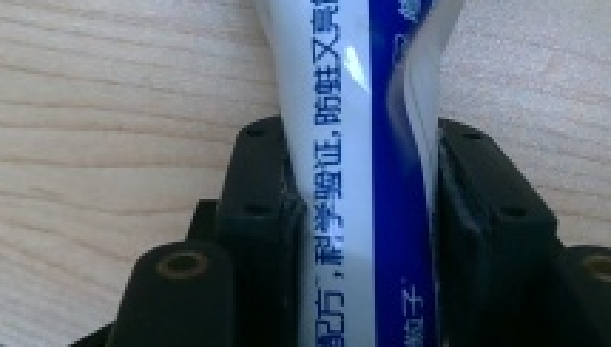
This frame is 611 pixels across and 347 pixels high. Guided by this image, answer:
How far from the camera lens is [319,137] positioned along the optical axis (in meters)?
0.078

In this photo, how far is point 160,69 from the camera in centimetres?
12.3

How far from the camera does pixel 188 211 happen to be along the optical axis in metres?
0.121

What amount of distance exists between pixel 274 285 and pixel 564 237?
7.1cm

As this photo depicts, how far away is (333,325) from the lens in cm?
7.9

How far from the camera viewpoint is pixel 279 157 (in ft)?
0.293

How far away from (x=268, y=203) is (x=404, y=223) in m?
0.018

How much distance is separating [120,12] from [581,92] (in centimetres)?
9.4

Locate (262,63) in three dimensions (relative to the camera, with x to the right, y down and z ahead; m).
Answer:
(-0.009, -0.022, 0.123)

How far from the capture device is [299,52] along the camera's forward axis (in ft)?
0.253

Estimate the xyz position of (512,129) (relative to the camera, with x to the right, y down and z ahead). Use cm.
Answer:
(4.1, -0.9, 12.3)

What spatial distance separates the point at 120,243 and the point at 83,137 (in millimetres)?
22

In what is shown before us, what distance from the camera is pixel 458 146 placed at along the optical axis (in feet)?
0.296

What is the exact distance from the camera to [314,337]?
7.9 centimetres

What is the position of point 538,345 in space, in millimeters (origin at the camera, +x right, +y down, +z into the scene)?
(29, 21, 76)

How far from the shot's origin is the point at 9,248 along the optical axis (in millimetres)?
120

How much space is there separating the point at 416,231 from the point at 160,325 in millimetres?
35

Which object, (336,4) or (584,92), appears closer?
(336,4)

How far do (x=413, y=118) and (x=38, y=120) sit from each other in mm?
79

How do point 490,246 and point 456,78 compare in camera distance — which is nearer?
point 490,246
